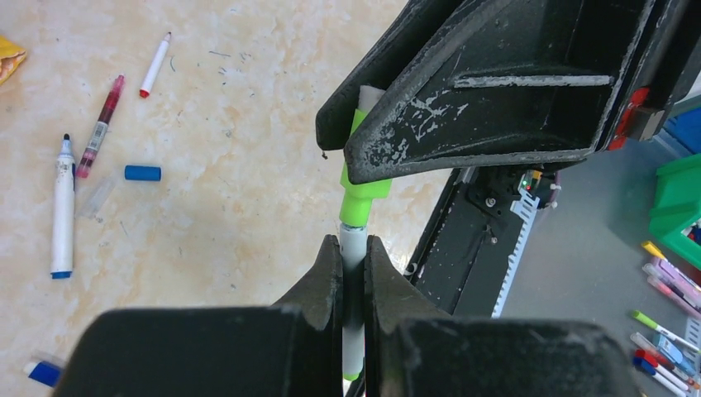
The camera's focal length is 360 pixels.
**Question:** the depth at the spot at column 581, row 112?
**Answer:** 4.2 inches

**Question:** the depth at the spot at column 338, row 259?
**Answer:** 4.6 inches

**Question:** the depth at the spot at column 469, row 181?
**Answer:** 19.8 inches

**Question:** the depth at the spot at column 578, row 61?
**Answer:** 4.1 inches

